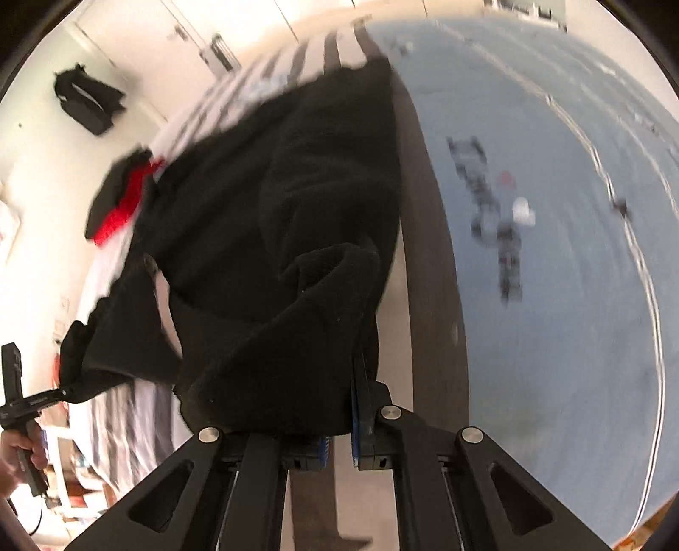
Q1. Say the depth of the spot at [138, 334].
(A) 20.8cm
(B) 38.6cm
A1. A

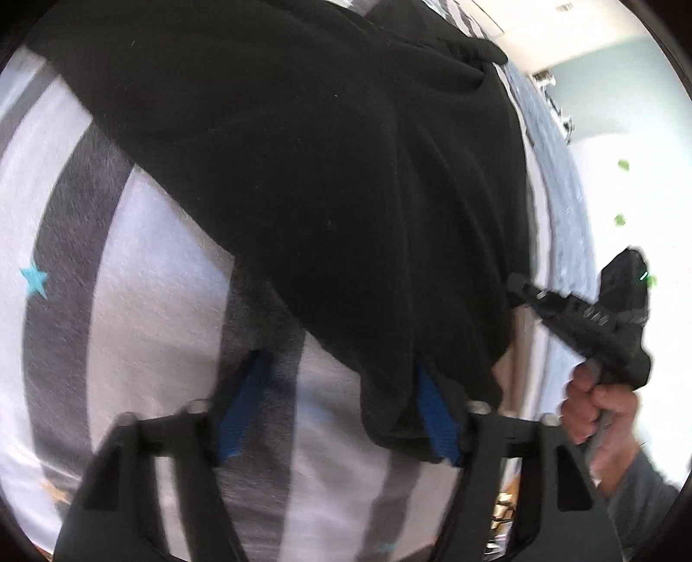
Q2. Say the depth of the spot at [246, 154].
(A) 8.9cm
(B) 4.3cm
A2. A

